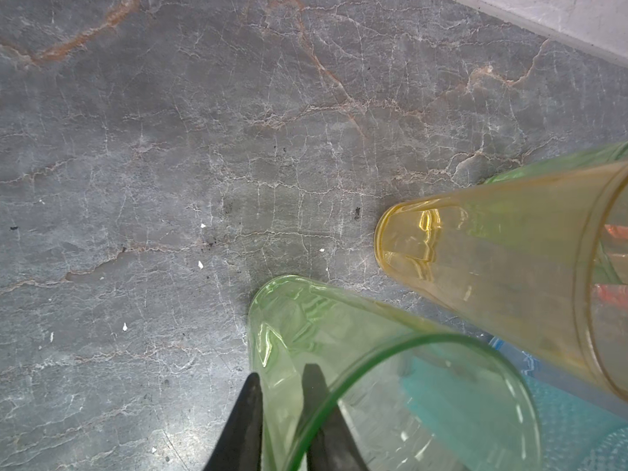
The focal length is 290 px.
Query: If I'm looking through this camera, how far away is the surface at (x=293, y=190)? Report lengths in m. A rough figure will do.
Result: roughly 0.21 m
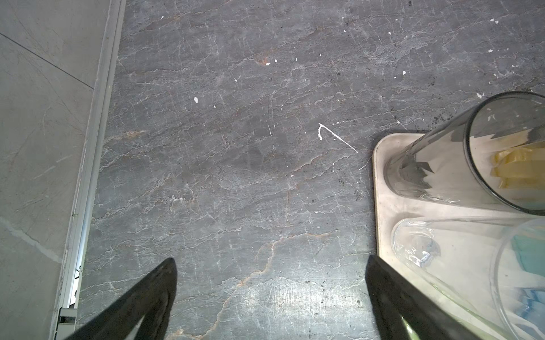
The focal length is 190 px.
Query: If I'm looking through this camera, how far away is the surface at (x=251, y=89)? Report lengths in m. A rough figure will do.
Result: roughly 0.31 m
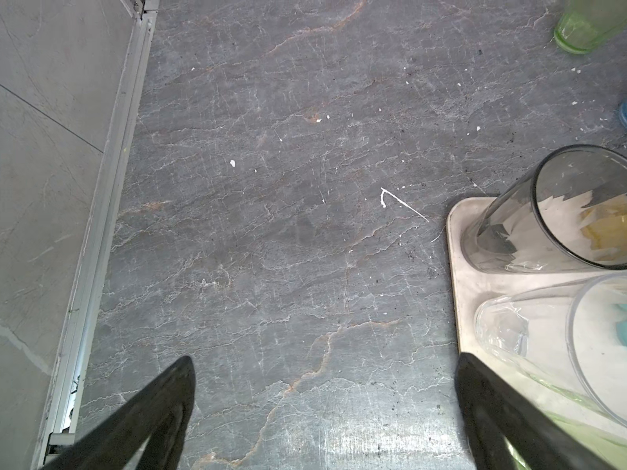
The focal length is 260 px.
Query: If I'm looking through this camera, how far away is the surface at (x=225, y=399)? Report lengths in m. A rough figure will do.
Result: roughly 0.30 m
